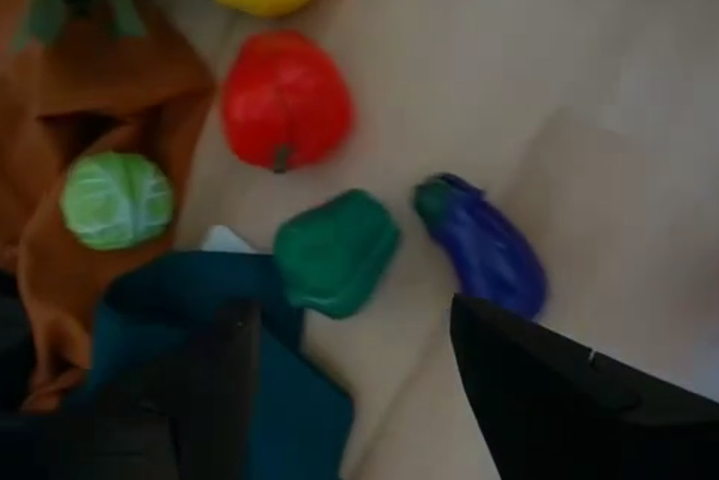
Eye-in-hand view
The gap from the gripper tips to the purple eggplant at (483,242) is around 4 in.
